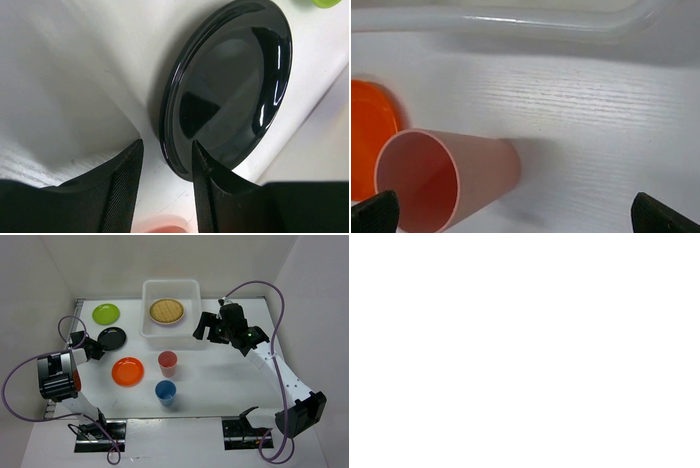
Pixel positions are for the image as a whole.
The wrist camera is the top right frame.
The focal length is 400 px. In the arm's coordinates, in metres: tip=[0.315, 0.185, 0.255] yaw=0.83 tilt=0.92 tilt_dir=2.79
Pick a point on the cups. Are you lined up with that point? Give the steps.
Cups: pixel (483, 174)
Where the gripper would land if lowered vertically: (643, 160)
Error right in the picture ≈ -0.110 m
Error up in the picture ≈ -0.010 m
Picture right, in the arm's axes = (cos(yaw), sin(yaw)) = (cos(0.83), sin(0.83)) = (0.675, 0.738)
Picture up, in the arm's axes = (-sin(yaw), cos(yaw)) = (-0.738, 0.675)
Move = error right × picture right + error up × picture up = -0.110 × (0.675, 0.738) + (-0.010) × (-0.738, 0.675) = (-0.067, -0.088) m
New position = tip + move = (0.315, 0.185) + (-0.067, -0.088) = (0.248, 0.097) m
Distance to move = √((-0.067)² + (-0.088)²) = 0.111 m
Lined up (within 0.02 m)? 0.111 ≥ 0.02, so no
